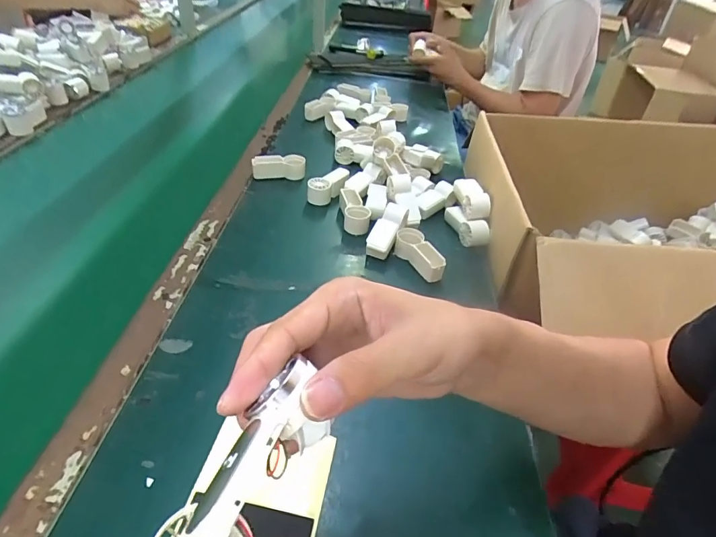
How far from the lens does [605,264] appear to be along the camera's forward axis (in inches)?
20.63

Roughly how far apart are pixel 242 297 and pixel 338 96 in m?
0.771

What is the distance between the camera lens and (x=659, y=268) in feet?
1.695

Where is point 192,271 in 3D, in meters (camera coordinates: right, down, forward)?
(-0.218, 0.004, 0.577)

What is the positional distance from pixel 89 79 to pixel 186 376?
3.165ft

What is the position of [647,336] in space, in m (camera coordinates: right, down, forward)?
(0.361, 0.084, 0.547)

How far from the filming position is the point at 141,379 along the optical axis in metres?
0.445

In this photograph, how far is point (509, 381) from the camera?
29.0cm

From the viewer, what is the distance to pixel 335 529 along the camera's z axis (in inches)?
13.97

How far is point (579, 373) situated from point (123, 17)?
72.02 inches

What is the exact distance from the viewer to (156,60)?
5.274ft

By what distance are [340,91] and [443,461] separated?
1.014 metres

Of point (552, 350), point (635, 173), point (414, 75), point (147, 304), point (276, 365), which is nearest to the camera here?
point (276, 365)

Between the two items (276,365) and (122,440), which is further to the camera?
(122,440)

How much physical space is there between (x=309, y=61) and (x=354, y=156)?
0.884 metres

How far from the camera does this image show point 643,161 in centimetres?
96.1

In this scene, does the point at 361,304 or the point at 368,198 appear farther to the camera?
the point at 368,198

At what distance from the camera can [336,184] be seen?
0.750 m

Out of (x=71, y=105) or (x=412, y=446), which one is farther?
(x=71, y=105)

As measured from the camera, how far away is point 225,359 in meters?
0.481

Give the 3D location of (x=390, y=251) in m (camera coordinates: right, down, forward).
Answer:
(0.048, -0.025, 0.648)

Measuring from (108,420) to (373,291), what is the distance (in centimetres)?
31.7

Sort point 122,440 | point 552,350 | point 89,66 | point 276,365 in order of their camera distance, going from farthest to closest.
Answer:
point 89,66 > point 122,440 > point 552,350 > point 276,365
